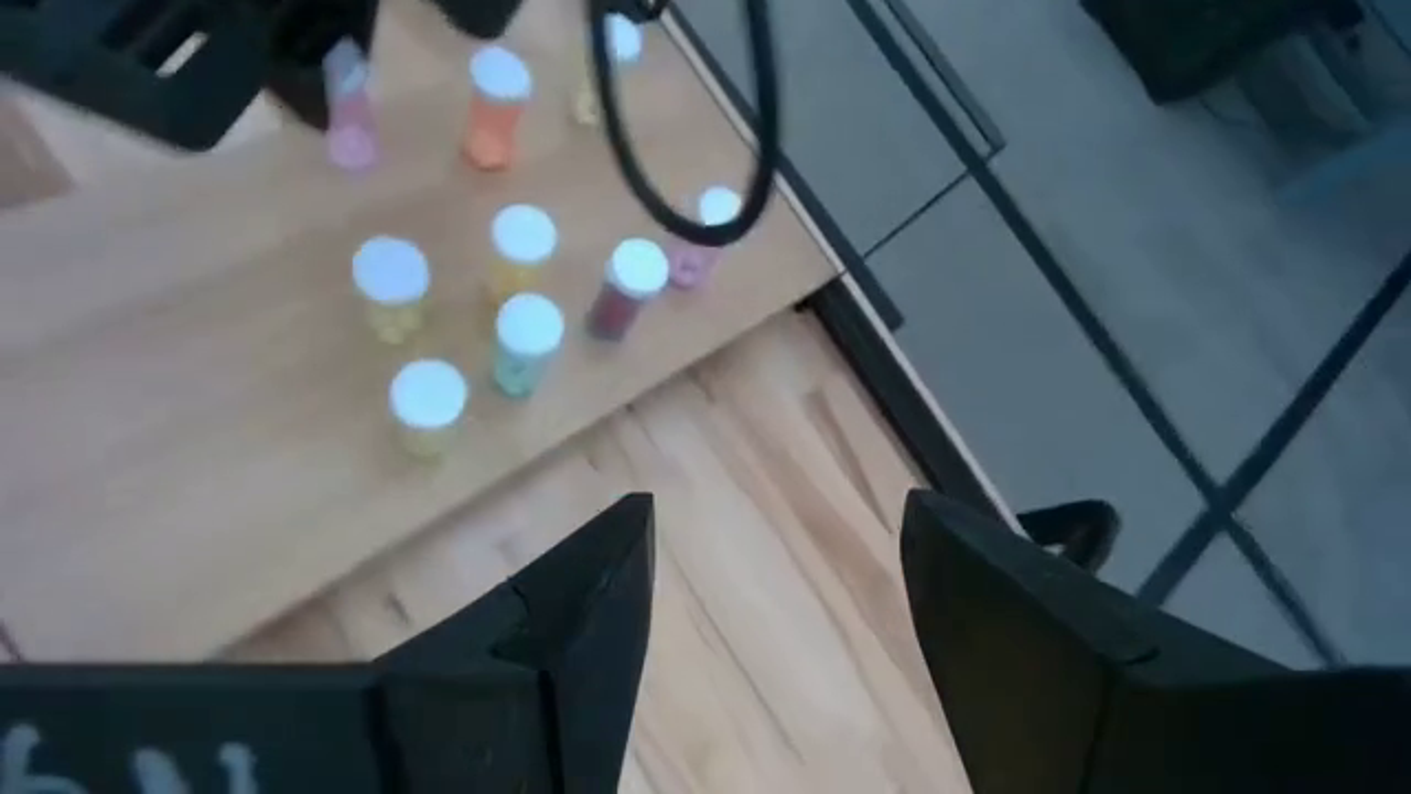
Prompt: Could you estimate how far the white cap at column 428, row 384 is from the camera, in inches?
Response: roughly 10.4 inches

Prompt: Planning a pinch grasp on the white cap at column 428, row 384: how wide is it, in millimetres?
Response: roughly 27 millimetres

